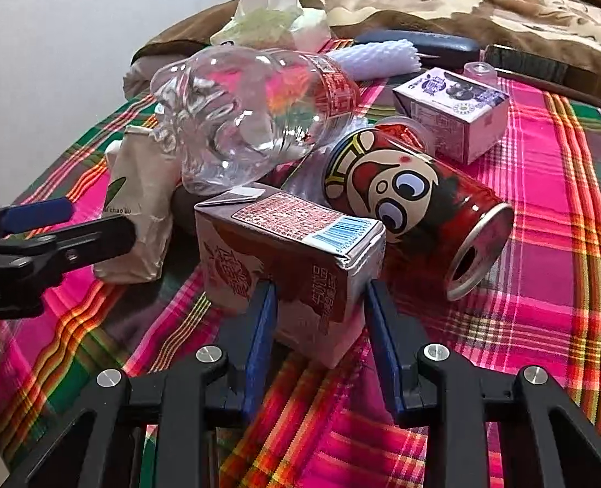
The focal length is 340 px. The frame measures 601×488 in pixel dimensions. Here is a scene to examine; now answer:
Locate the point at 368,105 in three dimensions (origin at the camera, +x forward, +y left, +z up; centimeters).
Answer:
(27.2, -5.9, 12.0)

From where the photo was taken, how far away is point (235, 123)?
12.5 centimetres

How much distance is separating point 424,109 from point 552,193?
0.102m

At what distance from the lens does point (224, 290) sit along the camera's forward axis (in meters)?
0.141

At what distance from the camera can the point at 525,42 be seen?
384 millimetres

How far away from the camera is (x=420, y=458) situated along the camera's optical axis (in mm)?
105

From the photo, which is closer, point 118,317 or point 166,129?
point 166,129

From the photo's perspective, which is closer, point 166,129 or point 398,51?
point 166,129

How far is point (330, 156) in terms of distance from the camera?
16.3 centimetres

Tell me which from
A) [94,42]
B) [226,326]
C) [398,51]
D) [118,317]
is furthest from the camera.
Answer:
[94,42]

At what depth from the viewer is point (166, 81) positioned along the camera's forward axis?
0.118m

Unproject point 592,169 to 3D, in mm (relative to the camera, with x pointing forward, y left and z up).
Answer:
(174, -213, 48)

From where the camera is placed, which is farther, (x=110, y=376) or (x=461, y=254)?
(x=461, y=254)

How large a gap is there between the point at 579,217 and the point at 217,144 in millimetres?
204

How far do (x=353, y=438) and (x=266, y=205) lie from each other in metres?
0.098

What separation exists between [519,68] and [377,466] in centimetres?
36.9

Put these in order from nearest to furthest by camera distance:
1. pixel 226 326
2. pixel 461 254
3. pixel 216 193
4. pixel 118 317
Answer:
pixel 226 326
pixel 461 254
pixel 216 193
pixel 118 317

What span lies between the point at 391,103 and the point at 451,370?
0.831ft

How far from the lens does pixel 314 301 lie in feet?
0.378

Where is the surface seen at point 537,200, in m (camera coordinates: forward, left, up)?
(0.168, -0.144, 0.023)

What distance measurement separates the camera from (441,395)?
0.064 meters

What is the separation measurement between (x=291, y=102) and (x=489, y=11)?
2.771 feet

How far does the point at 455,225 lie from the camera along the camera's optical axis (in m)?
0.115
